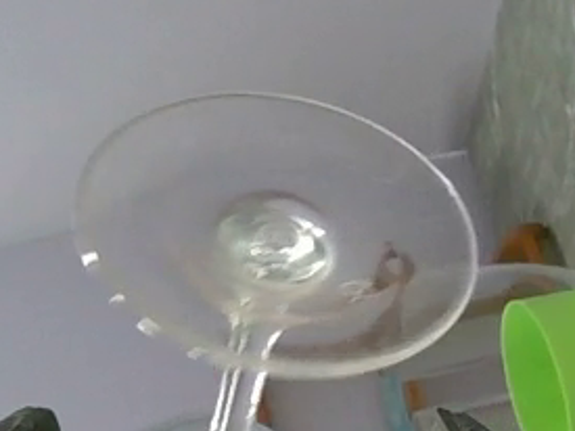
Report the point-to-point distance between the point at (32, 237) and the point at (492, 411). Give it in millimetres. Roughly is fine.

544 millimeters

How much more depth does the point at (32, 237) have than the point at (174, 132)? Give it in millimetres. Roughly is fine.

870 millimeters

Is the point at (429, 118) less than 2000 millimeters out from the lens?

yes

Tell me whether the point at (241, 109) is closer to the camera than the point at (492, 411).

yes

How far does the point at (352, 36) lie from the point of view of this shot? Give it in millimetres. Roughly is fine.

859 millimeters

Depth to the point at (331, 409), please. Give it in millimetres. Roughly is fine.

927 millimeters

Q: distance between the point at (241, 109) and the point at (352, 36)? Give it in millimetres. Roughly is fine.

705 millimeters

